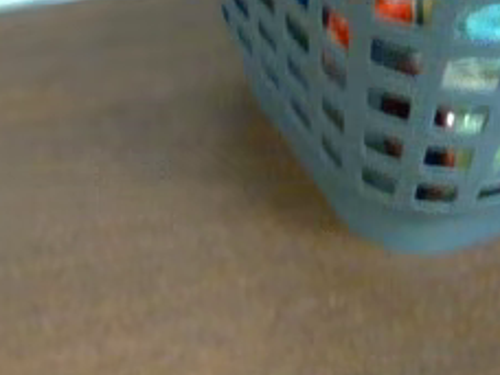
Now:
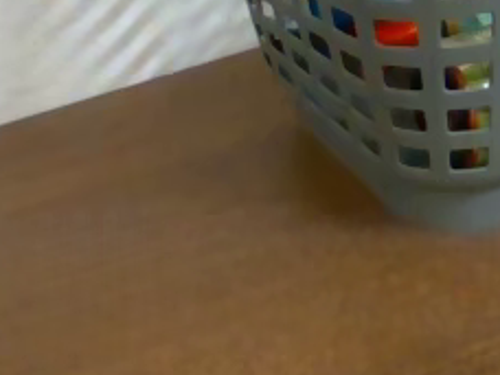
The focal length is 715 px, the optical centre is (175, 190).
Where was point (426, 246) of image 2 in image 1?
[367, 264]
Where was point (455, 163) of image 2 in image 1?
[420, 193]
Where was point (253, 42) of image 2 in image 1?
out of view
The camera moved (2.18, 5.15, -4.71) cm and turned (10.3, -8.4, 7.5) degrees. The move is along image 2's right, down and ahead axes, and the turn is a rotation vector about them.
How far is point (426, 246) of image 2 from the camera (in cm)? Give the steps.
Match in image 1: (367, 264)
Lens distortion: small
Without the rotation = (367, 264) rotated by (-10.3, 8.4, -7.5) degrees = (511, 370)
Shift in y = 370 − 246 = 124 px
Pixels from centre = 370 − 190 = 180 px
Depth = (focal length × move down − pixels from centre × move ahead) / shift = (715 × 5.15 − 180 × (-4.71)) / 124 = (3682.25 − (-847.8)) / 124 = 4530.05 / 124 = 36.5 cm
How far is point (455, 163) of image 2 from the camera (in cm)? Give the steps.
Match in image 1: (420, 193)
Lens distortion: small
Without the rotation = (420, 193) rotated by (-10.3, 8.4, -7.5) degrees = (555, 285)
Shift in y = 285 − 163 = 122 px
Pixels from centre = 285 − 190 = 95 px
Depth = (focal length × move down − pixels from centre × move ahead) / shift = (715 × 5.15 − 95 × (-4.71)) / 122 = (3682.25 − (-447.45)) / 122 = 4129.7 / 122 = 33.9 cm
